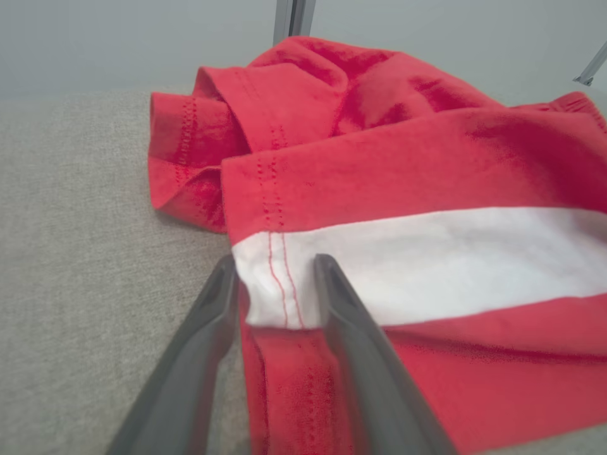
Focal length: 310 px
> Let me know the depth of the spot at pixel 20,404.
Estimated at 7.8 cm.
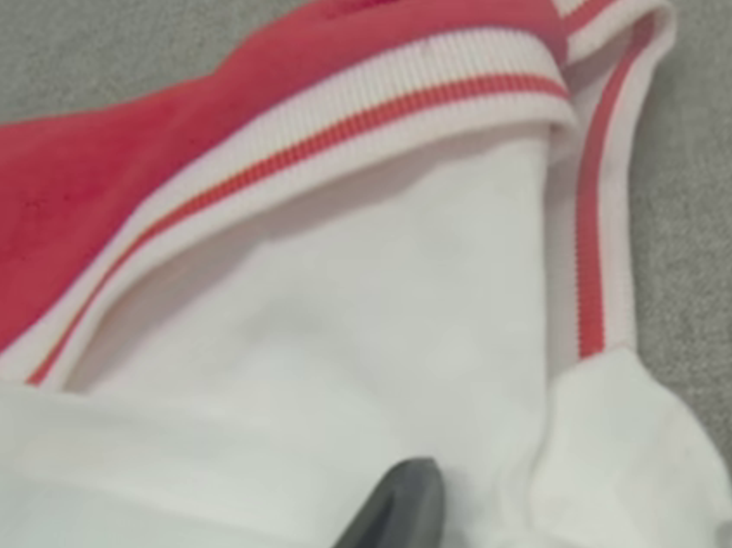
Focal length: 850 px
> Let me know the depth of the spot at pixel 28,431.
Estimated at 13.4 cm.
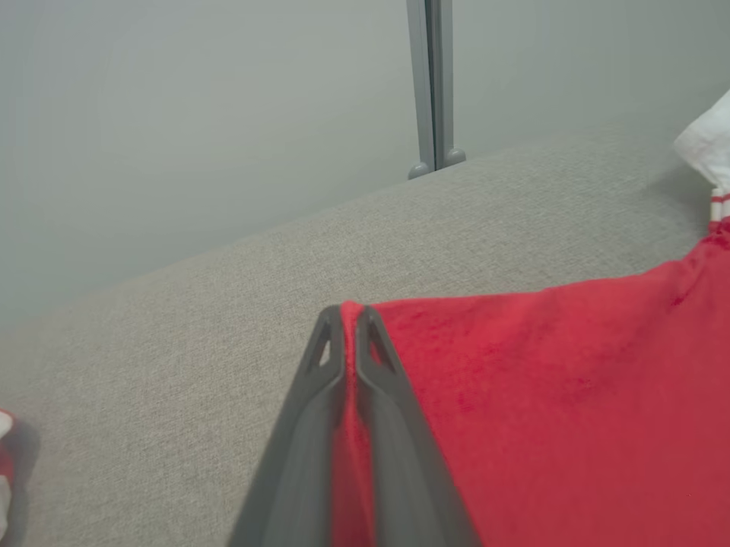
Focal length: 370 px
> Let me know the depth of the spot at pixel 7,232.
Estimated at 48.2 cm.
